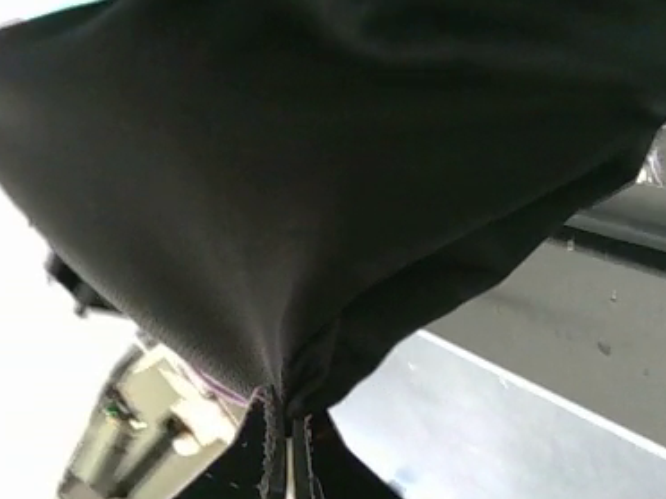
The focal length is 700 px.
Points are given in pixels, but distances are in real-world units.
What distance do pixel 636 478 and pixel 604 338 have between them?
114 millimetres

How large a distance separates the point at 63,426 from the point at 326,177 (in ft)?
1.458

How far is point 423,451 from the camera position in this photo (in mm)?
669

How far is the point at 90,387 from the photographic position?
54.6cm

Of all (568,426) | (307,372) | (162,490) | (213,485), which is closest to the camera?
(213,485)

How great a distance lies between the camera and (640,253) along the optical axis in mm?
287

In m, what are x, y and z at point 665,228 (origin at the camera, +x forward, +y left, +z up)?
(0.268, -0.124, 0.008)

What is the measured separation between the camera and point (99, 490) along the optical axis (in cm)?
152.7

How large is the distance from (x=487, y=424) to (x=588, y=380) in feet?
0.501

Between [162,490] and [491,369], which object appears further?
[162,490]

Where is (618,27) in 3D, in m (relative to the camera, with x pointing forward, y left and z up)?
(0.207, -0.081, 0.062)

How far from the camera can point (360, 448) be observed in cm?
85.7

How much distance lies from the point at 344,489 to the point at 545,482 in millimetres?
459

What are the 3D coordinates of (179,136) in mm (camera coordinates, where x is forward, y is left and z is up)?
(203, 44, 32)

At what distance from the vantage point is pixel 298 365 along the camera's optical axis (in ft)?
0.457

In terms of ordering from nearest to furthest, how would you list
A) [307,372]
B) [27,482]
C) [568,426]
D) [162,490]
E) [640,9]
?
[307,372] → [640,9] → [568,426] → [27,482] → [162,490]

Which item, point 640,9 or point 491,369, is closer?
point 640,9

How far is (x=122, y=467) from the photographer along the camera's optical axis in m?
1.540

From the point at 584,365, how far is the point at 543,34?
0.202 m

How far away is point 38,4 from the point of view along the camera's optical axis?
1.789 ft

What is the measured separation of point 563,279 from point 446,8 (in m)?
0.153

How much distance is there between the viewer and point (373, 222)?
0.172 m

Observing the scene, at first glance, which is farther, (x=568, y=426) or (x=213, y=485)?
(x=568, y=426)
